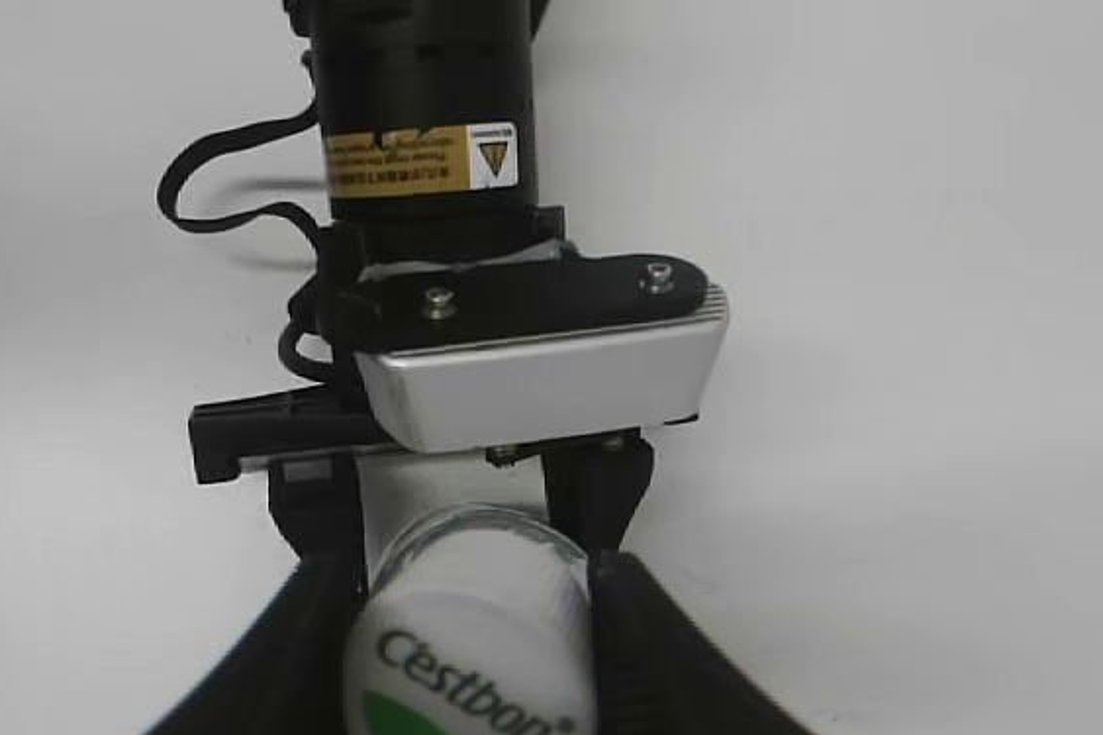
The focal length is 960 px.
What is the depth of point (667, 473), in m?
0.328
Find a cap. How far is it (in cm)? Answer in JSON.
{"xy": [471, 702], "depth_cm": 10.0}
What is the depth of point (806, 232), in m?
0.336
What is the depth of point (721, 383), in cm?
33.1
